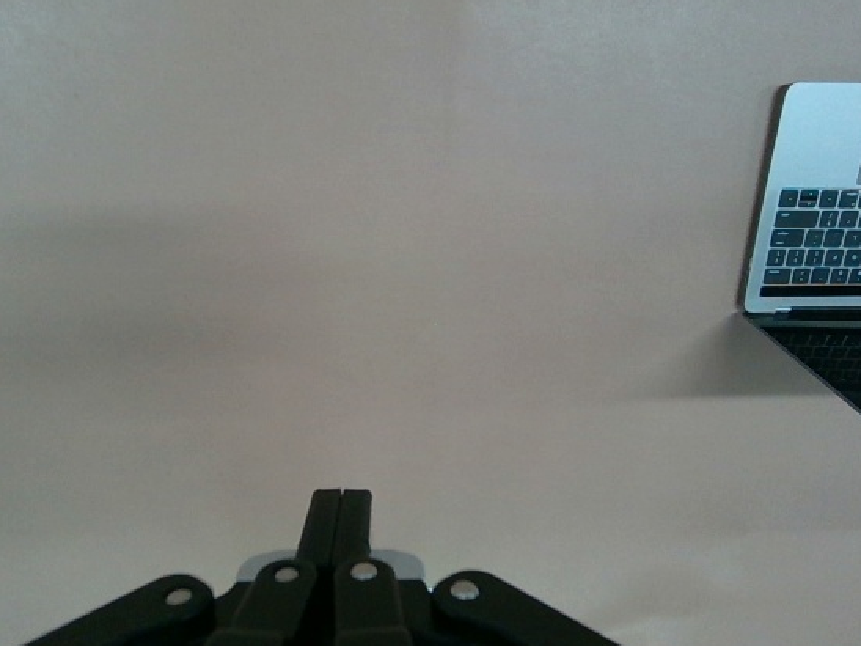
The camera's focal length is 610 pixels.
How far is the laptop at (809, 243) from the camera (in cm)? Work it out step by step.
Real size ≈ 24.5 cm
Opposite edges: (809, 84), (809, 368)
Apparent size = 368 − 84 = 284 px
Depth = focal length × real size / apparent size = 610 × 24.5 / 284 = 52.6 cm
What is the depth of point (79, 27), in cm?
49.5
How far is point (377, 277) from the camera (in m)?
0.567
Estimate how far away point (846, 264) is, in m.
0.572
